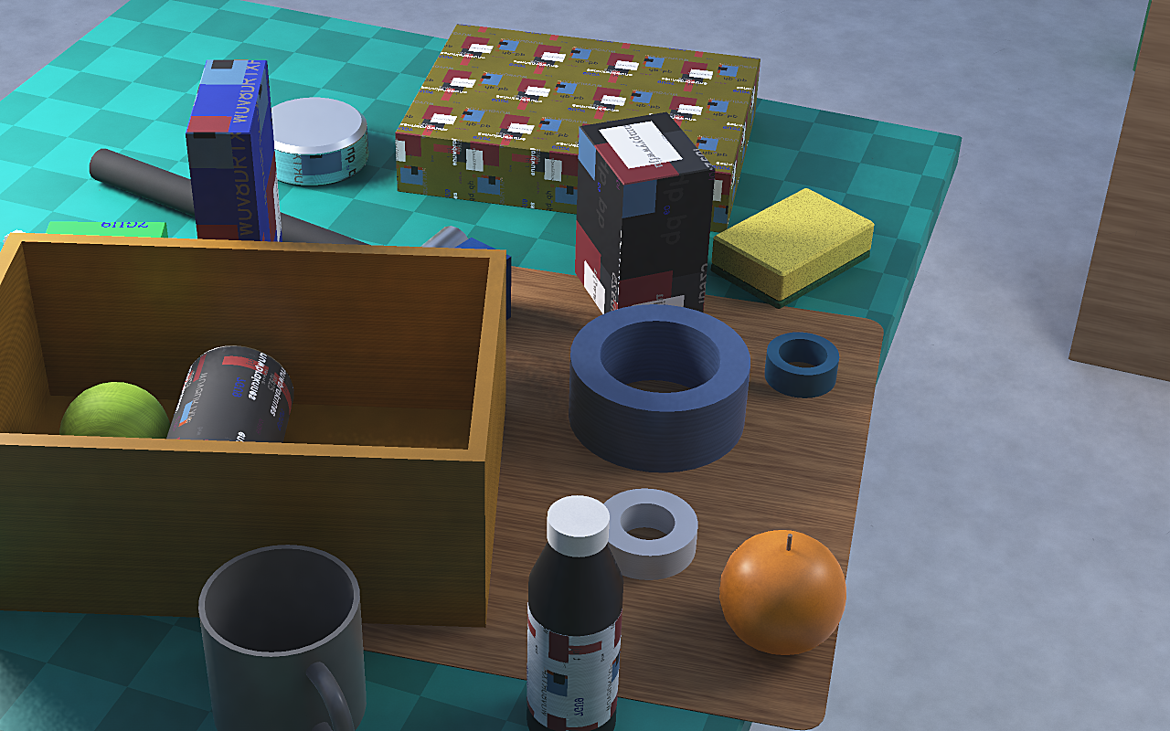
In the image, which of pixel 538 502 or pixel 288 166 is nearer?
pixel 538 502

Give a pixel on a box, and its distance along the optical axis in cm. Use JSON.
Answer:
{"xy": [643, 214], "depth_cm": 118.6}

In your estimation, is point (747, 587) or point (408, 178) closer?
point (747, 587)

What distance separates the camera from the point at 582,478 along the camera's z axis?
111.7 centimetres

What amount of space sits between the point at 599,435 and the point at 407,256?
0.162 m

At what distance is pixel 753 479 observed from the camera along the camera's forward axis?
1120 millimetres

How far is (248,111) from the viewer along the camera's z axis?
1097 millimetres

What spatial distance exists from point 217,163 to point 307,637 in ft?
0.970

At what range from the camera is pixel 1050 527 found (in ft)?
7.060

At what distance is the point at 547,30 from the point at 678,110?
71.49 inches

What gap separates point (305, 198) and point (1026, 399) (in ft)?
4.152

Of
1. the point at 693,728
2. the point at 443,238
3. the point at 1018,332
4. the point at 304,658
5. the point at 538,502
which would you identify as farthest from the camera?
the point at 1018,332

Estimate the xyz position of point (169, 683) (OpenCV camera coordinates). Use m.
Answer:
(-0.222, 0.170, 0.973)

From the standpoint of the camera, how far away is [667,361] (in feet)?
3.898

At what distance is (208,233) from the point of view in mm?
1117

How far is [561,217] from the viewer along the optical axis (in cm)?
135.7

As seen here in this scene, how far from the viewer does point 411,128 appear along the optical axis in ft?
4.442

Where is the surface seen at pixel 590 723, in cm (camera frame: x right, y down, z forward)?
(0.3, 18.3, 93.0)
